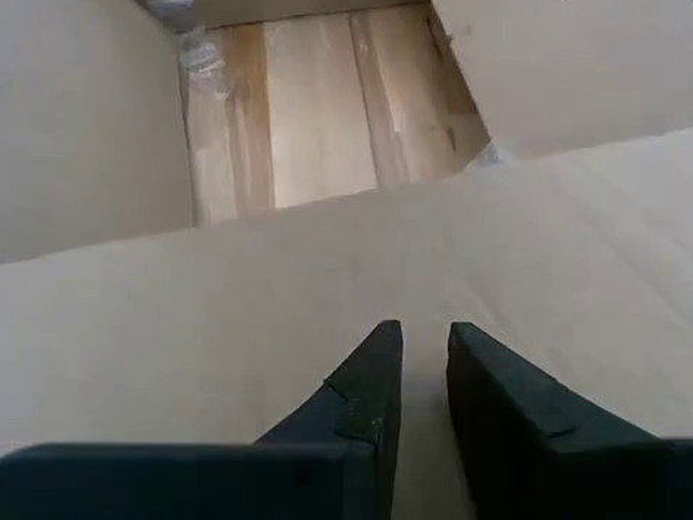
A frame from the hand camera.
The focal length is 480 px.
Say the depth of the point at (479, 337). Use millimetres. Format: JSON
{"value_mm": 92}

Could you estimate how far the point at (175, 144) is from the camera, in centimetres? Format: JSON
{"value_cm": 32.3}

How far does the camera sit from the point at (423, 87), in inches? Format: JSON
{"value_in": 14.4}

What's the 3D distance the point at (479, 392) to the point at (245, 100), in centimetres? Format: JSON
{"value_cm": 32.4}

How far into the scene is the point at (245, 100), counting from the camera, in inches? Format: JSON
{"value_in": 14.0}

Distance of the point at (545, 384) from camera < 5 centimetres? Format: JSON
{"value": false}

